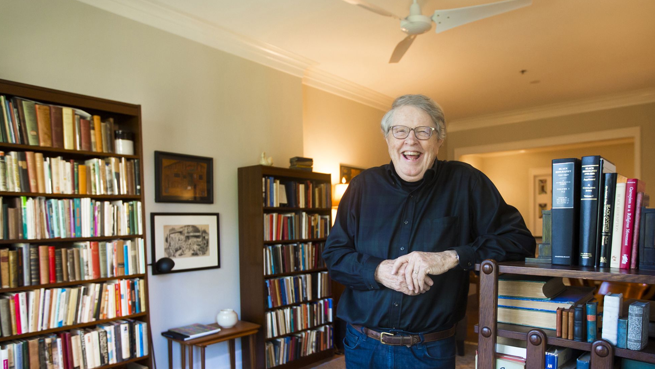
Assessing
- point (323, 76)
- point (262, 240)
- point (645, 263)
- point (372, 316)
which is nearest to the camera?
point (645, 263)

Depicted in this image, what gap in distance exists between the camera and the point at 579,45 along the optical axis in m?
3.97

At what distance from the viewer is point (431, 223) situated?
1347mm

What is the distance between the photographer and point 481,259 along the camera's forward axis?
1.16m

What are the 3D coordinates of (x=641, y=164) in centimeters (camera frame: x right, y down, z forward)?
(408, -27, 547)

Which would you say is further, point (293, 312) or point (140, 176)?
point (293, 312)

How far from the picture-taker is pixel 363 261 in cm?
134

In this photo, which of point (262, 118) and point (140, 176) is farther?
point (262, 118)

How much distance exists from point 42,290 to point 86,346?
0.42 metres

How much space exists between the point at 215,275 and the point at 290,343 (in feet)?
2.93

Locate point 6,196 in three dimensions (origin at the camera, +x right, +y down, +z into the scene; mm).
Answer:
(-1754, 65, 2555)

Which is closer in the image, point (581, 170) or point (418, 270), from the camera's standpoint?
point (581, 170)

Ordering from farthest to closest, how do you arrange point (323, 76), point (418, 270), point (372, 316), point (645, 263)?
point (323, 76), point (372, 316), point (418, 270), point (645, 263)

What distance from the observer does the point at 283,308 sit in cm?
393

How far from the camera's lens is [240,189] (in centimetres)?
394

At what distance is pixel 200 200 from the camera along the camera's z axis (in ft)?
12.1

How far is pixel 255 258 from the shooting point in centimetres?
378

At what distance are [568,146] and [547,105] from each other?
83 centimetres

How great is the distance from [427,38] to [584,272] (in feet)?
11.1

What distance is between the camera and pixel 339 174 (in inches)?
213

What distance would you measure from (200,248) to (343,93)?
107 inches

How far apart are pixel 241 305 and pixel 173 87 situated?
1927mm

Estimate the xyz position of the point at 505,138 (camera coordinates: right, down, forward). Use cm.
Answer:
(278, -71, 671)
